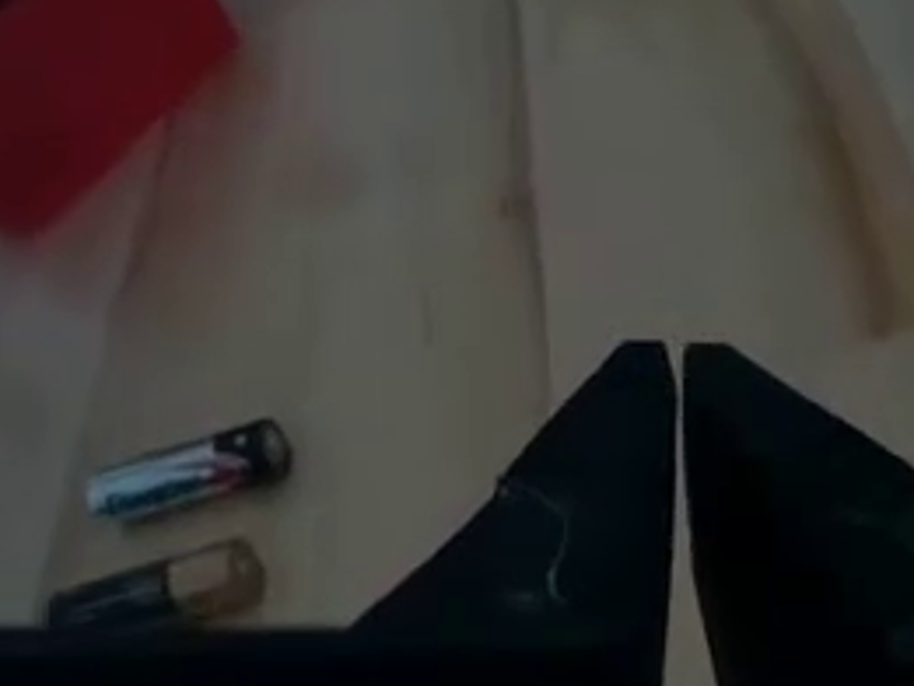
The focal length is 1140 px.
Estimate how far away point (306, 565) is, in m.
0.253
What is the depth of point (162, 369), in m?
0.319
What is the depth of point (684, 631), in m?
0.209
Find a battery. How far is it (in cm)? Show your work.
Position in the image: (236, 460)
Edge pixels: (88, 506), (289, 444)
Span in pixels = sqrt((289 - 88)^2 + (506 - 444)^2) = 210 px
Real span ≈ 5.4 cm
Depth = focal length * real span / span in pixels = 1140 * 5.4 / 210 = 29.3 cm
